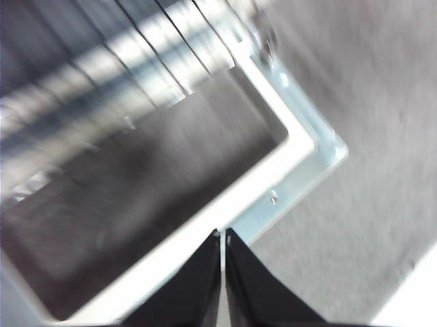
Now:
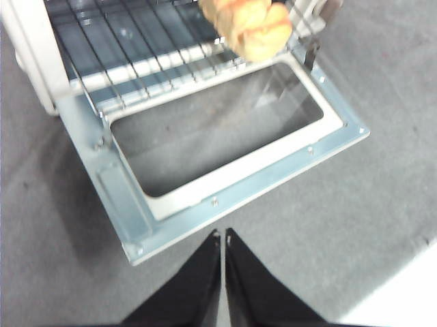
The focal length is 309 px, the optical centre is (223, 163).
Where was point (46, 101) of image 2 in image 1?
out of view
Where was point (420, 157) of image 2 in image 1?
[407, 154]
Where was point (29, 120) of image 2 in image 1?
out of view
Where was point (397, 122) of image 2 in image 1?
[380, 111]
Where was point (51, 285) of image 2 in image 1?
out of view
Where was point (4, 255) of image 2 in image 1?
out of view
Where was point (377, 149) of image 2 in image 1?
[356, 155]
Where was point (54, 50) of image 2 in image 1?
out of view
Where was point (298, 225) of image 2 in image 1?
hidden
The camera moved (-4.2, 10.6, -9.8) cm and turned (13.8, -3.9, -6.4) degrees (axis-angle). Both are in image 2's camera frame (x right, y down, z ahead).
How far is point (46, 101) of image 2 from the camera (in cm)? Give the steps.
Match in image 1: out of view, so can't triangulate
Depth ≈ 27.6 cm
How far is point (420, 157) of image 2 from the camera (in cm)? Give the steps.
Match in image 1: (407, 154)
Lens distortion: small
Corrected for the turn = (407, 154) rotated by (-13.8, 3.9, 6.4) degrees = (439, 254)
Parallax in y = 254 - 157 = 97 px
Pixels from centre = 254 - 163 = 91 px
Depth = (focal length × move down - pixels from centre × move ahead) / parallax = (309 × 10.6 - 91 × (-9.8)) / 97 = (3275.4 - (-891.8)) / 97 = 4167.2 / 97 = 43.0 cm
